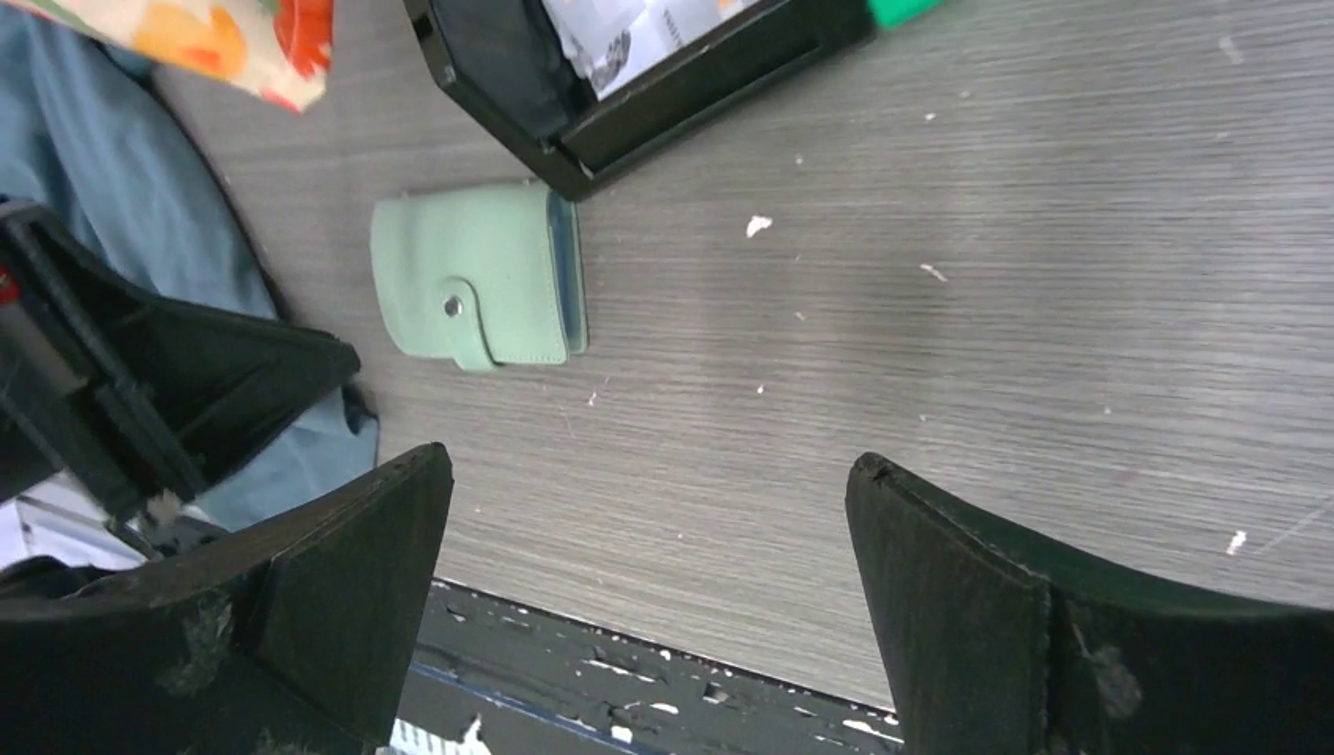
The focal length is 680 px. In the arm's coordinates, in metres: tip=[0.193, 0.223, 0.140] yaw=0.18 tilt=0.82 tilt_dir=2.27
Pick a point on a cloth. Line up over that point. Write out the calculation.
Cloth: pixel (99, 158)
Going straight down, the gripper lands at: (806, 379)
Offset right in the image ~ -0.391 m
Offset up in the image ~ 0.103 m
Image right, in the arm's axes = (cos(yaw), sin(yaw)) = (cos(0.18), sin(0.18)) = (0.984, 0.179)
Image up, in the arm's axes = (-sin(yaw), cos(yaw)) = (-0.179, 0.984)
Move = offset right * image right + offset up * image up = -0.391 * (0.984, 0.179) + 0.103 * (-0.179, 0.984) = (-0.403, 0.031) m
New position = tip + move = (0.193, 0.223) + (-0.403, 0.031) = (-0.210, 0.254) m
Length of the move = sqrt((-0.403)**2 + 0.031**2) = 0.404 m
Already lined up (within 0.02 m)? 0.404 >= 0.02, so no
